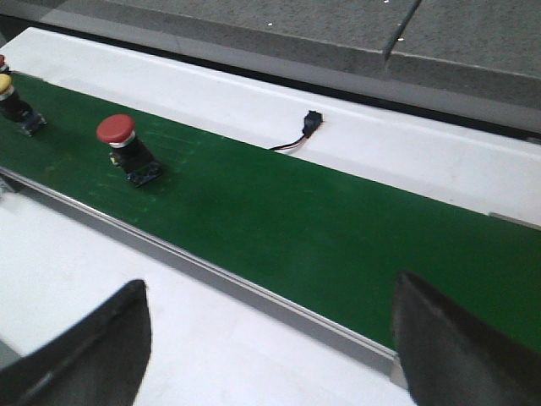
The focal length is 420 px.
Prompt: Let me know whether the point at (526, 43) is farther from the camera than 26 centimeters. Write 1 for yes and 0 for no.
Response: 1

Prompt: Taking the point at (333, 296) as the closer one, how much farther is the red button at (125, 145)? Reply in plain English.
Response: by 7.6 centimeters

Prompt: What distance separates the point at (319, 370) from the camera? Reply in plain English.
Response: 37.9 centimeters, roughly.

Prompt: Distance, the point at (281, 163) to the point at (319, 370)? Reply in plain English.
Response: It comes to 20.6 centimeters.

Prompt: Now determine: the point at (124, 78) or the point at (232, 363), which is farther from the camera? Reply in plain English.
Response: My answer is the point at (124, 78).

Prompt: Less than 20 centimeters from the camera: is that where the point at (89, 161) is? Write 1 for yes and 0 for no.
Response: 0

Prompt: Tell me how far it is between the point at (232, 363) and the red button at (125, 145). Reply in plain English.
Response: roughly 23.8 centimeters

